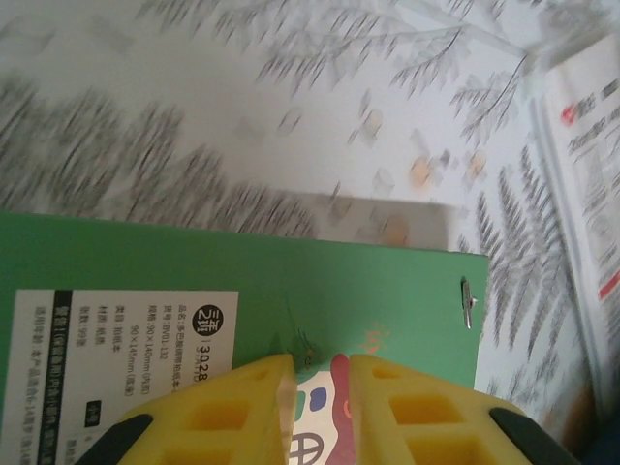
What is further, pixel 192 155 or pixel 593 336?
pixel 593 336

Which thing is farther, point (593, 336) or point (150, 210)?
point (593, 336)

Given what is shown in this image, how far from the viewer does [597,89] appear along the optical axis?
0.188 m

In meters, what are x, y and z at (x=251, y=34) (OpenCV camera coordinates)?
(-0.016, -0.052, 0.098)

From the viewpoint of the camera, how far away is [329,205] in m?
0.114

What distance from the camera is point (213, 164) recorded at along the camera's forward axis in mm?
95

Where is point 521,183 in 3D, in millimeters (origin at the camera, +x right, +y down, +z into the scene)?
(94, -22, 168)

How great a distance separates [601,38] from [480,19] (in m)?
0.101

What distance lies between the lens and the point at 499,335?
168 mm

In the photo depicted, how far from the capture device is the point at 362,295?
10.3cm

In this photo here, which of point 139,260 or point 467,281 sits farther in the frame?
point 467,281

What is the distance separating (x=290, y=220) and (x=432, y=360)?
0.206 feet

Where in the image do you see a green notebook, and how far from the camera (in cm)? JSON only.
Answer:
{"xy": [242, 270], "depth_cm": 8.5}

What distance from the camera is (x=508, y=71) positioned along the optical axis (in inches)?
6.20

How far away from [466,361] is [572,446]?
154 millimetres

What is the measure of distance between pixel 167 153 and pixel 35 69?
0.029 m

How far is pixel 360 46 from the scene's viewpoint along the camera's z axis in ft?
0.382

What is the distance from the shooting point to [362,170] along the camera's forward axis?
12.0cm
